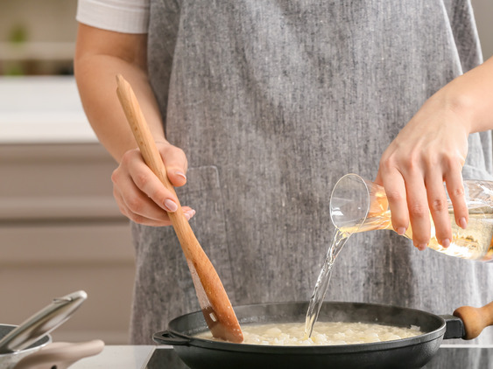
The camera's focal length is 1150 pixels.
Question: What's the camera's distance to the pan rim at x=311, y=349? (in m) Roughly is fine. Use a full sentence.
Answer: The estimated depth of the pan rim at x=311, y=349 from the camera is 1.0 m.

Question: From the glass carafe at x=466, y=244, how far is the wooden spoon at x=182, y=229? (in m) Roughly is fine. Use a full sentence.
Answer: Measured point to point, the glass carafe at x=466, y=244 and the wooden spoon at x=182, y=229 are 0.3 m apart.

Question: So which is further, the wooden spoon at x=182, y=229 or pixel x=355, y=3? Use a full sentence.
Answer: Between the wooden spoon at x=182, y=229 and pixel x=355, y=3, the more distant from the lens is pixel x=355, y=3.

